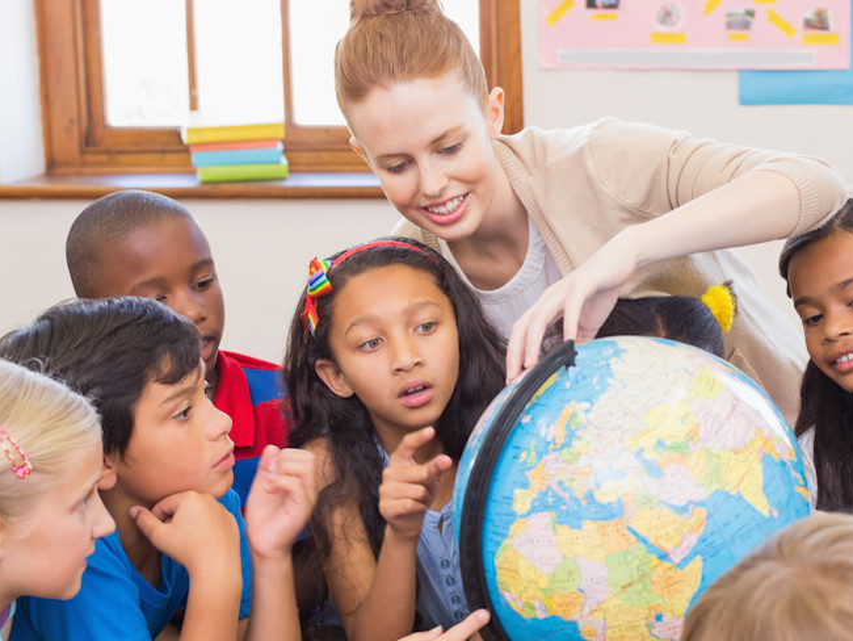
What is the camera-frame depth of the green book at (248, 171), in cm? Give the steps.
Edges: (197, 177), (288, 168)
True size across the view ≈ 30.9 cm
Size in the image = √((288 - 197)² + (177 - 168)²) = 91 px
Focal length ≈ 1120 px
Depth = focal length × true size / size in the image = 1120 × 30.9 / 91 = 380.3 cm
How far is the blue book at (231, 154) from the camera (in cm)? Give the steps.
Edges: (191, 160), (283, 153)
True size across the view ≈ 31.2 cm
Size in the image = √((283 - 191)² + (160 - 153)²) = 92 px
Depth = focal length × true size / size in the image = 1120 × 31.2 / 92 = 379.8 cm
